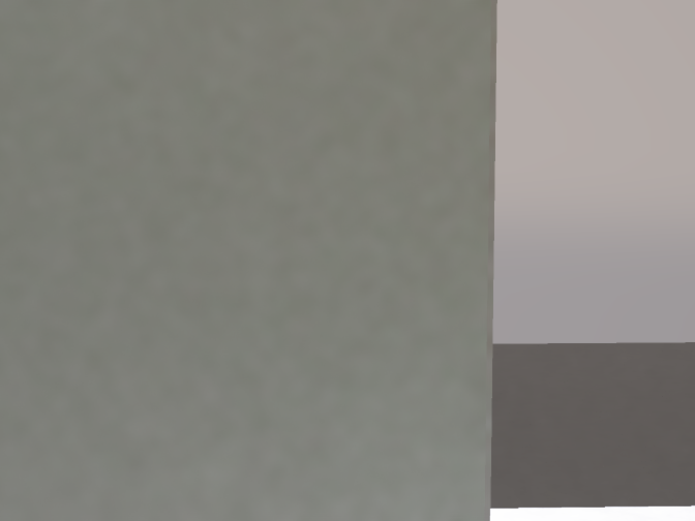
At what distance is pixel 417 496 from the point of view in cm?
73.4

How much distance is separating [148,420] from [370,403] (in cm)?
12.5

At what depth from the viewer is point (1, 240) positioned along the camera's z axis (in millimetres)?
657

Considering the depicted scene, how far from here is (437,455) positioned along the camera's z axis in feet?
2.408

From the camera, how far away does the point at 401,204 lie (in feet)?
2.330

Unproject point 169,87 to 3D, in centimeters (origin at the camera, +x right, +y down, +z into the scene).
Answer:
(-9.4, -9.1, 67.0)

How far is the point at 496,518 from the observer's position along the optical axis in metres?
1.139

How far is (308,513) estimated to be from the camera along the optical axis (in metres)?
0.718

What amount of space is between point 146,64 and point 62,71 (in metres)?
0.043

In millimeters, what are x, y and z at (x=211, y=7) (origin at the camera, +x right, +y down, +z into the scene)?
(-71, -133, 670)

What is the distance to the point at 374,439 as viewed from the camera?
723 millimetres

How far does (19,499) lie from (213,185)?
7.71 inches

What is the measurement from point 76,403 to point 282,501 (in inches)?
5.05

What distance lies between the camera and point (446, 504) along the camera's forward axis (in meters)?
0.739

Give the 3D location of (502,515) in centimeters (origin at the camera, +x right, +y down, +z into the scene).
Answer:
(13.9, 22.9, 114.7)

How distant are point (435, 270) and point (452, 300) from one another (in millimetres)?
20

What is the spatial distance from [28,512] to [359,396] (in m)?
0.189

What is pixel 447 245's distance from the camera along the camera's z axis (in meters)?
0.720
